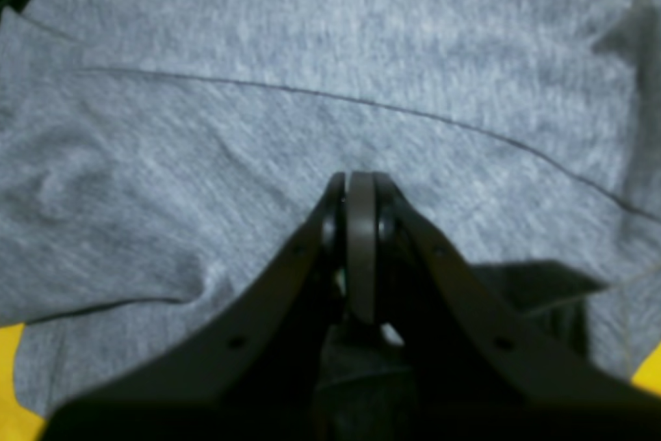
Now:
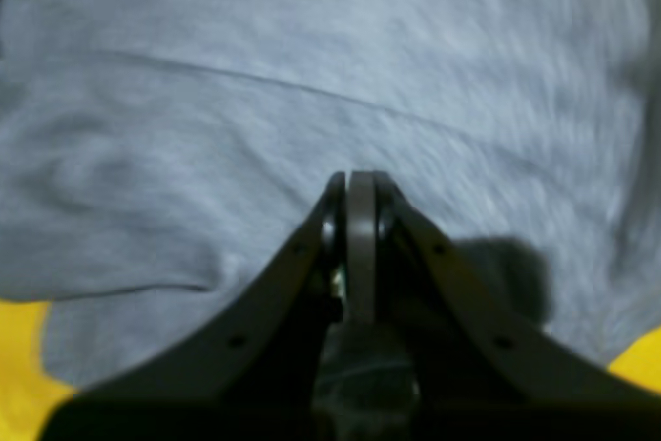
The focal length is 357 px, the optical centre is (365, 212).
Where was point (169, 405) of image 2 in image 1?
on the gripper
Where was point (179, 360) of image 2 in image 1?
on the gripper
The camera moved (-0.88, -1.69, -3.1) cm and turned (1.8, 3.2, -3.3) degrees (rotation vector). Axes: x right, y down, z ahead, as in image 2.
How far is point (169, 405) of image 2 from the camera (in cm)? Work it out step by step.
Same point in image 1: it moves with the camera, so can't triangulate
Depth: about 4.0 cm
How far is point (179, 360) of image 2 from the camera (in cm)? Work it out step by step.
Same point in image 1: it moves with the camera, so can't triangulate
Depth: about 5.4 cm
